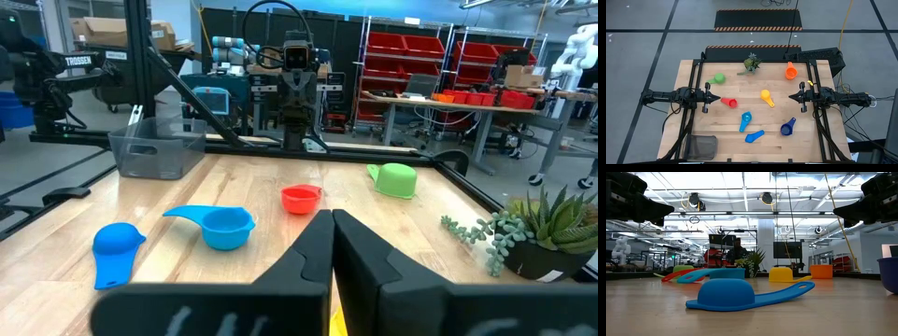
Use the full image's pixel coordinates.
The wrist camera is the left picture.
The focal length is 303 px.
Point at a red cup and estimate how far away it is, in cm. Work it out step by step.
Location: (301, 198)
Edge pixels: (281, 199), (319, 199)
Apparent span = 319 - 281 = 38 px
True span: about 6.0 cm
Distance = focal length * true span / apparent span = 303 * 6.0 / 38 = 47.8 cm
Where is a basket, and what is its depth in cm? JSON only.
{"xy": [157, 152], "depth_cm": 54.9}
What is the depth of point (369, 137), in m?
4.110
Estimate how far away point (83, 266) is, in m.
0.334
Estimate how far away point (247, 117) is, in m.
2.854
